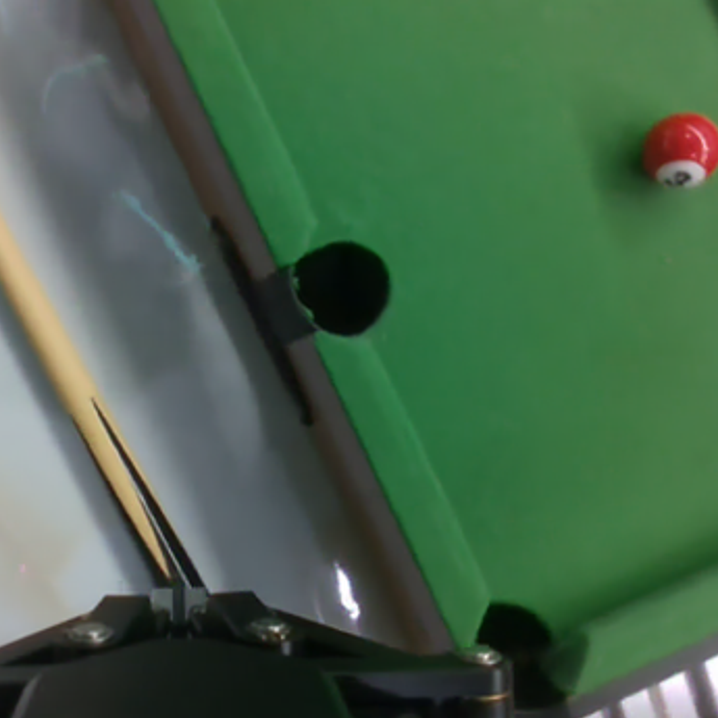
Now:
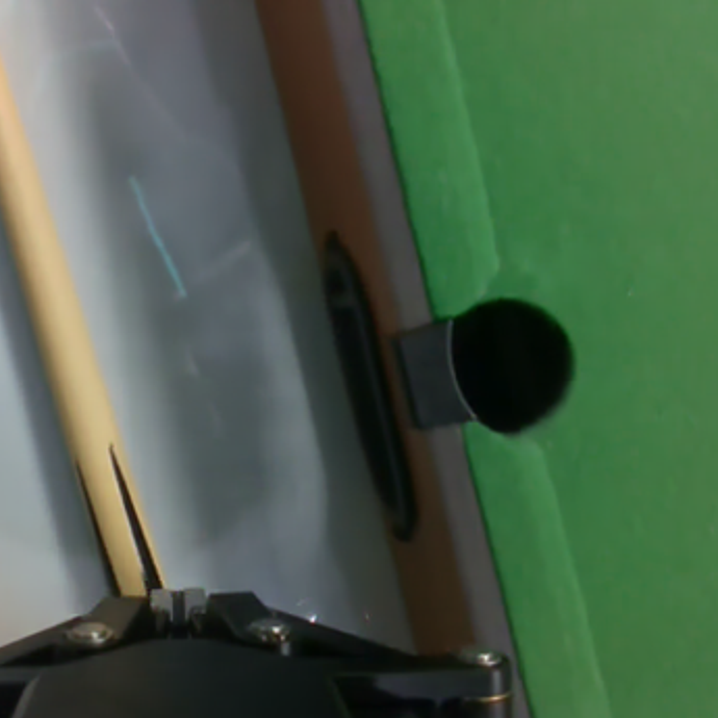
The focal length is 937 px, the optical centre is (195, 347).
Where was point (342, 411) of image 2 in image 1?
[256, 343]
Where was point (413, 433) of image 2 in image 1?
[286, 348]
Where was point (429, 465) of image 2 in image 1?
[298, 366]
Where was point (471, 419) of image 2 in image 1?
[317, 329]
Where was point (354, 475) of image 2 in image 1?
[275, 388]
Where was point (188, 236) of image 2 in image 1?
[119, 238]
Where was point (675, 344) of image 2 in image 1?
[459, 251]
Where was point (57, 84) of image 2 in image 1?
[3, 148]
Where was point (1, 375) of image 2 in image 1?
[5, 365]
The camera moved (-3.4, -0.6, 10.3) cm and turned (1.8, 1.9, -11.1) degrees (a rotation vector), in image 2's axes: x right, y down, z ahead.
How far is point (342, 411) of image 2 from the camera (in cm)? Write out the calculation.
Match in image 1: (256, 343)
Lens distortion: small
Corrected for the turn = (256, 343) rotated by (-1.8, -1.9, 11.1) degrees = (222, 381)
Shift in x = 222 − 342 = -120 px
Pixels from centre = 222 − 195 = 27 px
Depth = (focal length × move right − pixels from centre × move ahead) / shift = (937 × (-3.4) − 27 × 10.3) / (-120) = (-3185.8 − 278.1) / (-120) = -3463.9 / (-120) = 28.9 cm
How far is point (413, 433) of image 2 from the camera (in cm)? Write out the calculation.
Match in image 1: (286, 348)
Lens distortion: small
Corrected for the turn = (286, 348) rotated by (-1.8, -1.9, 11.1) degrees = (250, 392)
Shift in x = 250 − 413 = -163 px
Pixels from centre = 250 − 195 = 55 px
Depth = (focal length × move right − pixels from centre × move ahead) / shift = (937 × (-3.4) − 55 × 10.3) / (-163) = (-3185.8 − 566.5) / (-163) = -3752.3 / (-163) = 23.0 cm
